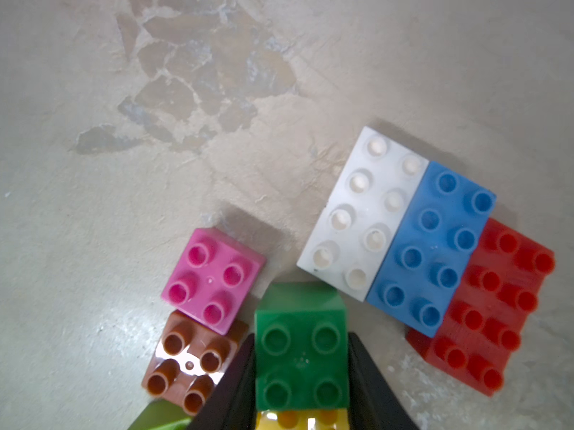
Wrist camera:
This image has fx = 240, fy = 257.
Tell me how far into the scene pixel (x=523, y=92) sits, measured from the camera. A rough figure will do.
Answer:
12 cm
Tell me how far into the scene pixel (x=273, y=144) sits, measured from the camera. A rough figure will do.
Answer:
12 cm
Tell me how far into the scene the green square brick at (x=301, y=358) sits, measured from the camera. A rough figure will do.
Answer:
8 cm
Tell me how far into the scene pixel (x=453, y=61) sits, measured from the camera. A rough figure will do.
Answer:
12 cm
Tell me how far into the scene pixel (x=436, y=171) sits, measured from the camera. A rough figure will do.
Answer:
10 cm
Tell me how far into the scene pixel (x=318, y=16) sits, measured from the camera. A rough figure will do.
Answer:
13 cm
